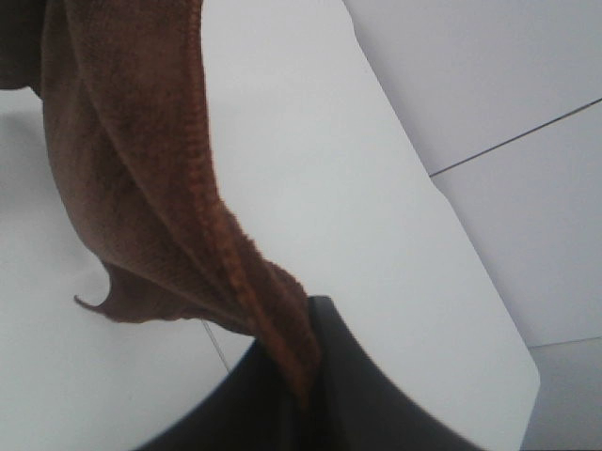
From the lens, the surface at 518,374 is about 81.0 centimetres away.
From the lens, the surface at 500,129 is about 76.0 centimetres away.
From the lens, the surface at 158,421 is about 37.4 centimetres away.
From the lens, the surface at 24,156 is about 38.0 centimetres away.
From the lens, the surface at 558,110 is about 69.6 centimetres away.
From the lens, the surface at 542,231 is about 78.2 centimetres away.
